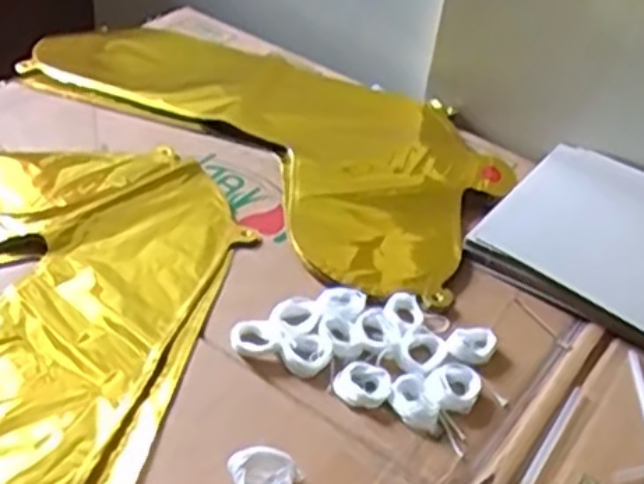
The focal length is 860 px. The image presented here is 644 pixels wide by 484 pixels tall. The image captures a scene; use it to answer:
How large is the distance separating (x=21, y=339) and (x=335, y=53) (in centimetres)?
103.4

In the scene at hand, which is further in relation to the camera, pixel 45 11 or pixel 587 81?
pixel 45 11

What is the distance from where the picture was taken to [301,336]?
0.497m

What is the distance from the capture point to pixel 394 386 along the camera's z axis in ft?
1.565

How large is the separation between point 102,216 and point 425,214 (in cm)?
22.1

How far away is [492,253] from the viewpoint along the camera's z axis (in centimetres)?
58.2

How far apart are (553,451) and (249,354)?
173 millimetres

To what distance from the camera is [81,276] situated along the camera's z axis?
51.6 centimetres

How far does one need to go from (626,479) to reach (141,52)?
21.42 inches

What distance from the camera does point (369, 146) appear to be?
0.667m

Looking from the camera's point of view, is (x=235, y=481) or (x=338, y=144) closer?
(x=235, y=481)

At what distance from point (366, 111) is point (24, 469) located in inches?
16.71

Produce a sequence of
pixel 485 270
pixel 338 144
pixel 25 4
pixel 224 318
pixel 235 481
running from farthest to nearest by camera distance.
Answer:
pixel 25 4 → pixel 338 144 → pixel 485 270 → pixel 224 318 → pixel 235 481

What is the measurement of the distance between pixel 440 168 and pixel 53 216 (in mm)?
283

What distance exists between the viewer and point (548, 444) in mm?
468

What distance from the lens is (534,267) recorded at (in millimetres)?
579

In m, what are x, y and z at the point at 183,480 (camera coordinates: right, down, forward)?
(-0.068, 0.117, 0.422)

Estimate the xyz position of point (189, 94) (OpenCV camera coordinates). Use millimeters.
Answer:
(-110, -123, 716)

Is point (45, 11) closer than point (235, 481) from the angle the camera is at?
No

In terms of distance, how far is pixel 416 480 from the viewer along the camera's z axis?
0.440m

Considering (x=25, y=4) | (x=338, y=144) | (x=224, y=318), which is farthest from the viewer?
(x=25, y=4)

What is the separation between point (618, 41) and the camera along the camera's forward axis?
713mm

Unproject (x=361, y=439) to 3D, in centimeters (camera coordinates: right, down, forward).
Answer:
(2.1, 10.4, 45.6)
